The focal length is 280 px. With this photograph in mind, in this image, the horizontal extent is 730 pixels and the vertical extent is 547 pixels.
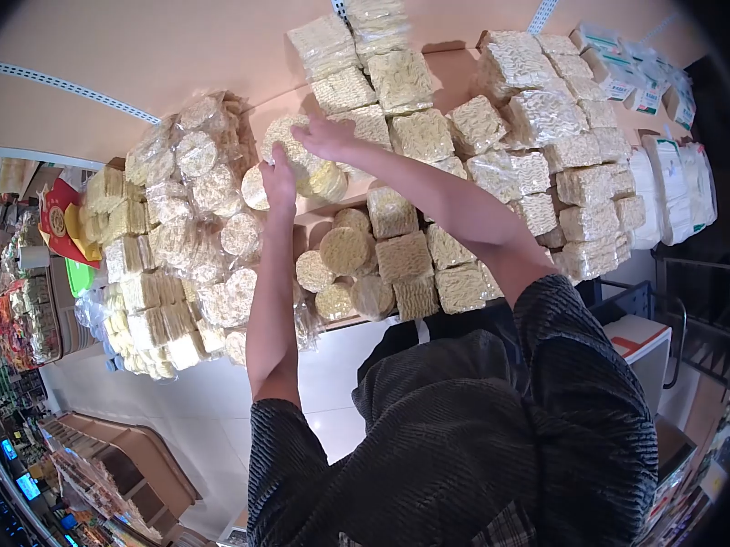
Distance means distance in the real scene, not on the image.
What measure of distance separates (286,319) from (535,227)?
26.17 inches

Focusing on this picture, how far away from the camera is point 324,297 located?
0.859 metres

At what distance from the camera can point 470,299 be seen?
0.661 m

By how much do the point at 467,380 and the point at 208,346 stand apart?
79.5 cm

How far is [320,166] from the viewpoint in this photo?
53.0 centimetres

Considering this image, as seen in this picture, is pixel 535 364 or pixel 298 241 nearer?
pixel 535 364

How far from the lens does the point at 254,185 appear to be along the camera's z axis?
0.597 metres

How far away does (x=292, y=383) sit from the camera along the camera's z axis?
0.390m

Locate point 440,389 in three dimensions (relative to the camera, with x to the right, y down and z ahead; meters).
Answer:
(0.122, 0.183, 0.408)

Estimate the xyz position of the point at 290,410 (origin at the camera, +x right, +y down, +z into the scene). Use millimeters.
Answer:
(-94, 177, 322)

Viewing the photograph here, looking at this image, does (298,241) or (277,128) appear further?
(298,241)

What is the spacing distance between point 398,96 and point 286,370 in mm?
530

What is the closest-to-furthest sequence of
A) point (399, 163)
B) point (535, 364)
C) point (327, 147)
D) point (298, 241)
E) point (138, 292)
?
point (535, 364) < point (399, 163) < point (327, 147) < point (138, 292) < point (298, 241)

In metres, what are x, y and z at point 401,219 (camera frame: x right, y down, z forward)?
(0.088, -0.128, 0.658)

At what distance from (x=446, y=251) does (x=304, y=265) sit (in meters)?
0.388

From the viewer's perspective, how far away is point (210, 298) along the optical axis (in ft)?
2.288

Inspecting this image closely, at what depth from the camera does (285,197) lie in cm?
43.5

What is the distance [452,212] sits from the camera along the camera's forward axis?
0.330 m

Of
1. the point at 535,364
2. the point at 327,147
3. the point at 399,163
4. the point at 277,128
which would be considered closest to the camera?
the point at 535,364

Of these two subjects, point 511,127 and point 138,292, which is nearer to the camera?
point 511,127

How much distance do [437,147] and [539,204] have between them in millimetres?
351

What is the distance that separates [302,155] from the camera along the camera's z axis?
1.553 feet

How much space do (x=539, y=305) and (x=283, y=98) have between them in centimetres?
84.3
